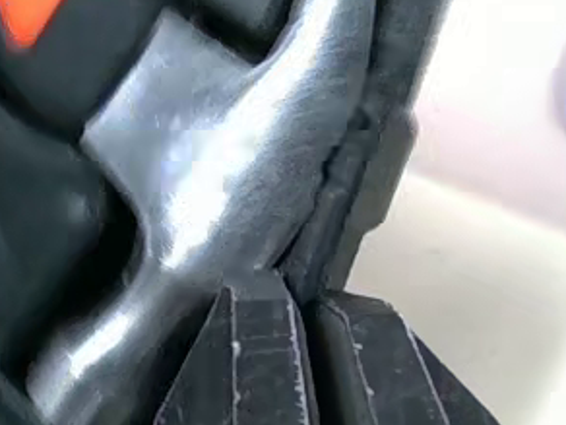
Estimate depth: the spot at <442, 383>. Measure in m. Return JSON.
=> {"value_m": 0.081}
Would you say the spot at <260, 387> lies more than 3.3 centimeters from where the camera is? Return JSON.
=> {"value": true}
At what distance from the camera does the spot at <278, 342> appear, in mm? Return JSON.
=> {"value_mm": 87}
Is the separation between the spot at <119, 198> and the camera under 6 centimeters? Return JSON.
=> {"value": false}
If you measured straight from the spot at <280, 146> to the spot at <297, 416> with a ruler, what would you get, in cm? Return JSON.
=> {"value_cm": 5.4}
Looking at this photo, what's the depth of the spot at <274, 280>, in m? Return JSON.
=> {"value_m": 0.113}
